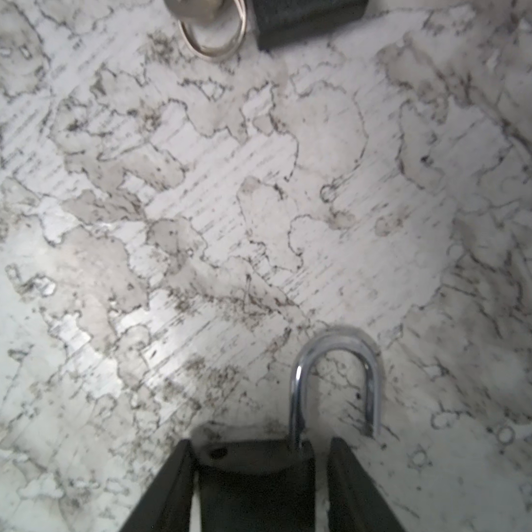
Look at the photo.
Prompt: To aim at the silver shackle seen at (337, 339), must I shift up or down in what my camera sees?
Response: up

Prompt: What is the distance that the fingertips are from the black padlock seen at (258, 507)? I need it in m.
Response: 0.013 m

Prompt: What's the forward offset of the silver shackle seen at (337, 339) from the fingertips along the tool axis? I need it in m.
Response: 0.014 m

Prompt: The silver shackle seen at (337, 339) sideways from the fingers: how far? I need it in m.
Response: 0.022 m right

